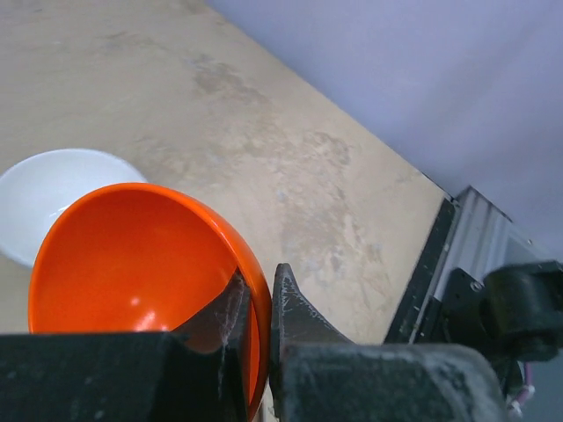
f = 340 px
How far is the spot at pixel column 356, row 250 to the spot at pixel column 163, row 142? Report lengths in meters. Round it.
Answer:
0.28 m.
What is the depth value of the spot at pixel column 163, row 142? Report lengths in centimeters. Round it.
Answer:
42 cm.
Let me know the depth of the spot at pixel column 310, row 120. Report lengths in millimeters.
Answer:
555 mm.
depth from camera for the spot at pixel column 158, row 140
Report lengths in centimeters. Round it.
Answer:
42 cm.
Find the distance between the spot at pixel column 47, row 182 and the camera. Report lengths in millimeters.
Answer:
289 mm.
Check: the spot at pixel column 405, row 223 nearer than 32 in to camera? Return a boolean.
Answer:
True
